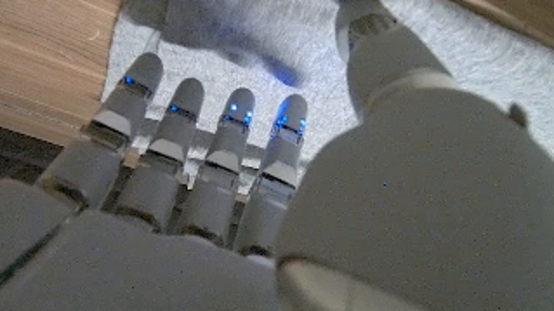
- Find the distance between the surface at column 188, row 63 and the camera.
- 19.1 cm
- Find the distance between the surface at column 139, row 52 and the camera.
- 20.4 cm
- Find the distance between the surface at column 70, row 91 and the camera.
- 34.1 cm
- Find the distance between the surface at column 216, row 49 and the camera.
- 17.3 cm
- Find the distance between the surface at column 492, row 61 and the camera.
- 15.4 cm
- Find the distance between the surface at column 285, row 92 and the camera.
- 20.8 cm
